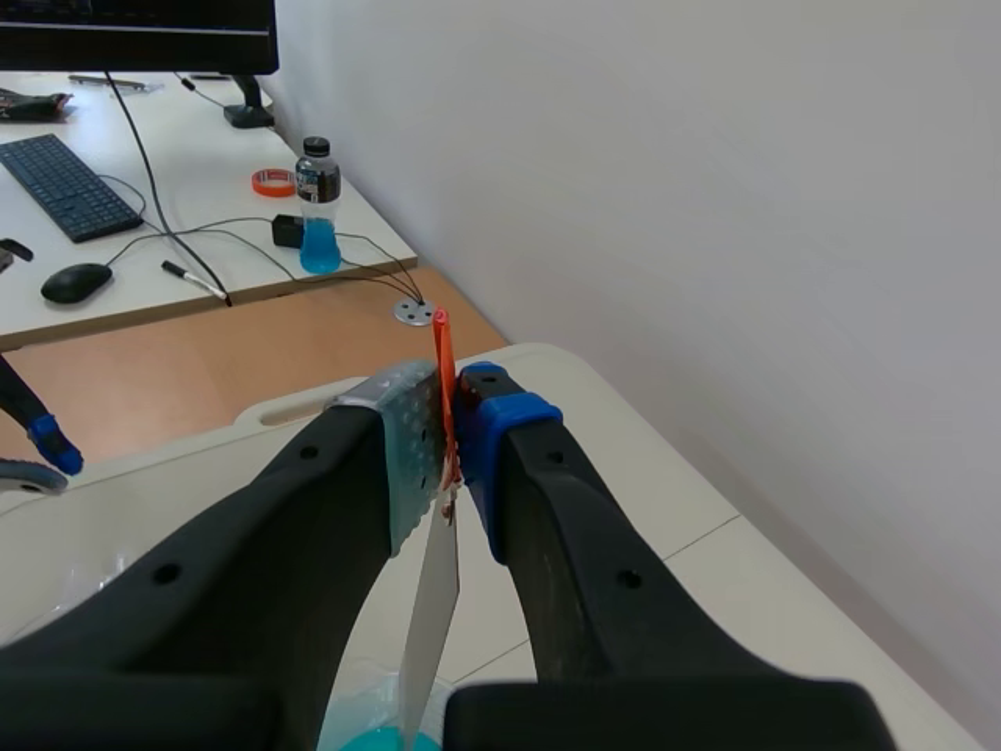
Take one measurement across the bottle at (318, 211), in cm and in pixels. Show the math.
Actual span ≈ 22.1 cm
Endpoints: (318, 138), (318, 273)
Span in pixels = 273 − 138 = 135 px
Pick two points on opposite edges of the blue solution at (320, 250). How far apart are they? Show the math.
Actual span ≈ 9.1 cm
Endpoints: (320, 218), (320, 273)
Span in pixels = 273 − 218 = 55 px
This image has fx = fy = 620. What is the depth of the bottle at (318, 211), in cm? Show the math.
Depth = focal length × actual span / span in pixels = 620 × 22.1 / 135 = 101.5 cm
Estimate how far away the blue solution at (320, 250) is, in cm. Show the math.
Depth = focal length × actual span / span in pixels = 620 × 9.1 / 55 = 102.6 cm
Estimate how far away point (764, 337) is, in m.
0.63
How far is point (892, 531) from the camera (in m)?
0.57
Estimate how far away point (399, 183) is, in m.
1.16
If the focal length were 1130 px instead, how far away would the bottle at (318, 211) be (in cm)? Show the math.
Depth = focal length × actual span / span in pixels = 1130 × 22.1 / 135 = 185.0 cm
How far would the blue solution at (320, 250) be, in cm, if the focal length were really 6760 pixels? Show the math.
Depth = focal length × actual span / span in pixels = 6760 × 9.1 / 55 = 1118.5 cm
